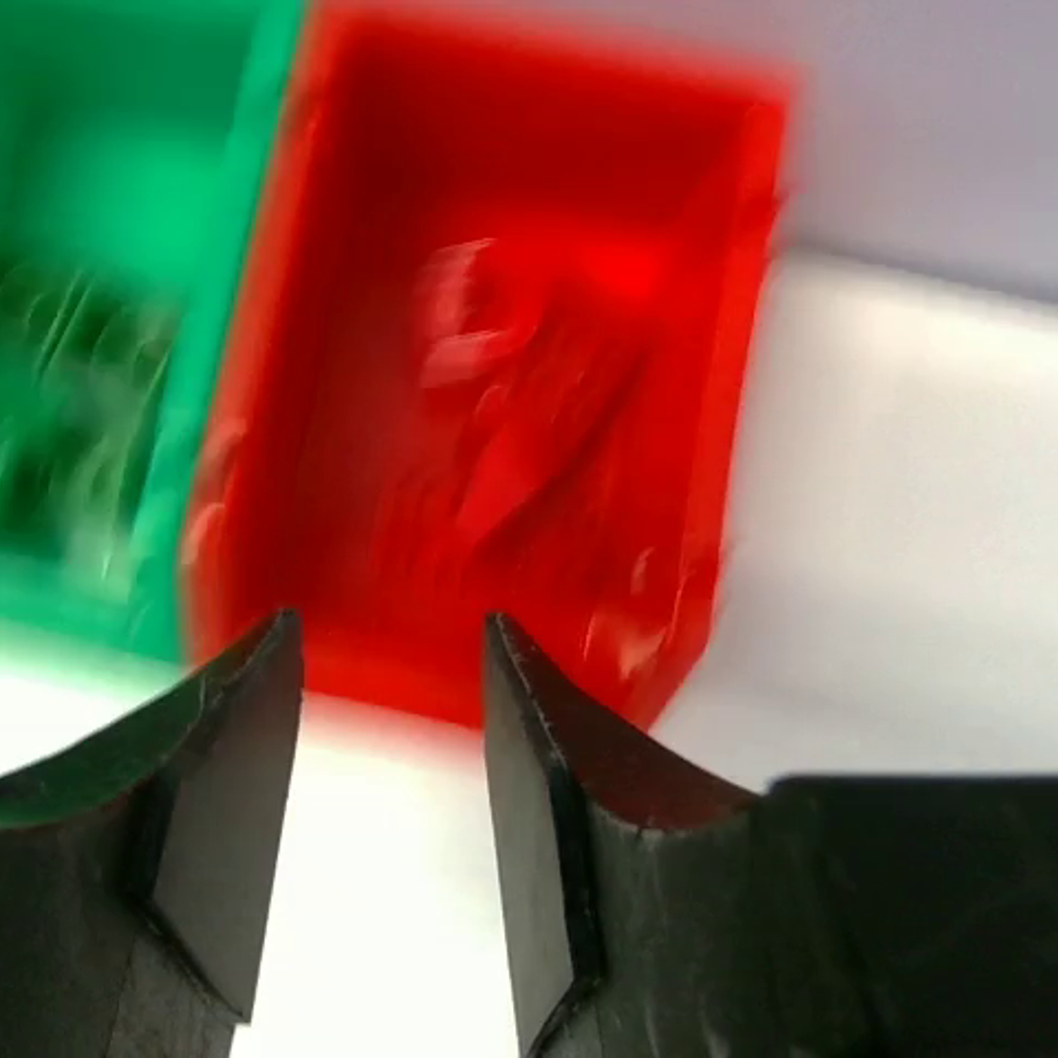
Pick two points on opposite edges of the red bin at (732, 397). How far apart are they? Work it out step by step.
Actual size: about 11.8 cm
Opposite edges: (234, 330), (736, 416)
Apparent size = sqrt((736 - 234)^2 + (416 - 330)^2) = 509 px
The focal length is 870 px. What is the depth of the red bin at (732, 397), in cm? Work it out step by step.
Distance = focal length * actual size / apparent size = 870 * 11.8 / 509 = 20.2 cm
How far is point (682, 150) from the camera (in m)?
0.222
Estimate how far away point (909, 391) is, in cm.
28.1
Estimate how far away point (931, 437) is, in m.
0.279
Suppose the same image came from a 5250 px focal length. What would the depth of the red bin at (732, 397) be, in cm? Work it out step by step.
Distance = focal length * actual size / apparent size = 5250 * 11.8 / 509 = 121.7 cm
